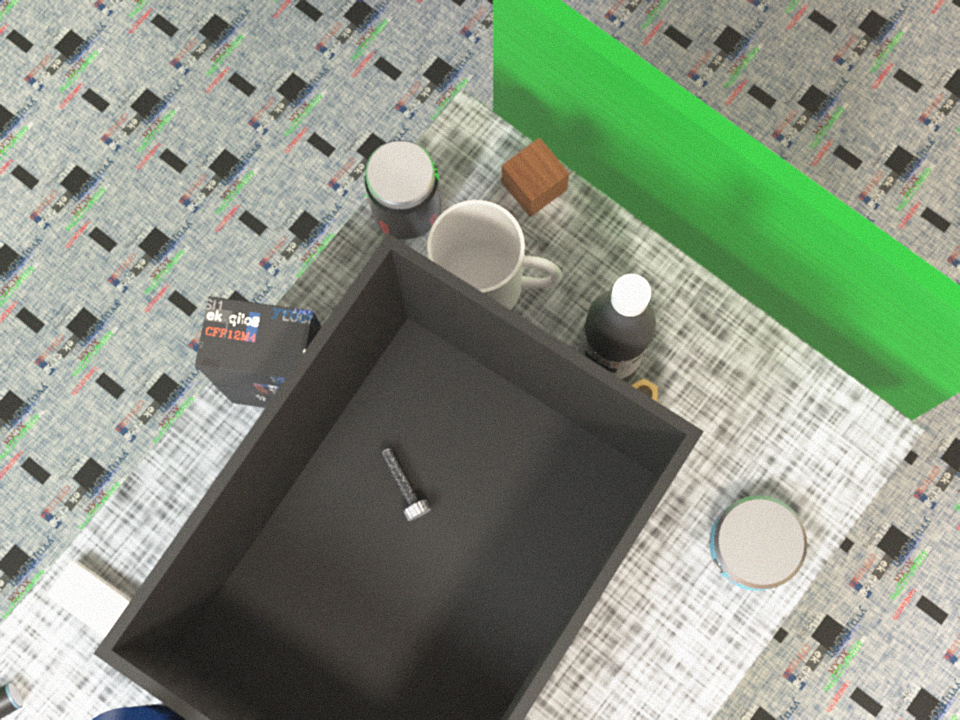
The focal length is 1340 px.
**How far back from the lens is the jar at x=403, y=189? Answer in a sentence.**
The jar at x=403, y=189 has a depth from the camera of 1.22 metres.

**please estimate depth for the can at x=758, y=543
Answer in a sentence.**
The can at x=758, y=543 sits 1.21 metres from the camera.

**How far is the surface at x=154, y=201 from where the picture was taken? Answer in a sentence.**
The surface at x=154, y=201 is at a depth of 2.32 metres.

**I need the depth offset of the surface at x=947, y=265 relative to the surface at x=351, y=698, please. Answer in a sentence.**
Relative to the camera, the surface at x=947, y=265 is deeper than the surface at x=351, y=698 by 1.06 metres.

**Find the depth of the bolt at x=406, y=489. Answer in a sentence.**
In camera coordinates, the bolt at x=406, y=489 has a depth of 1.24 metres.

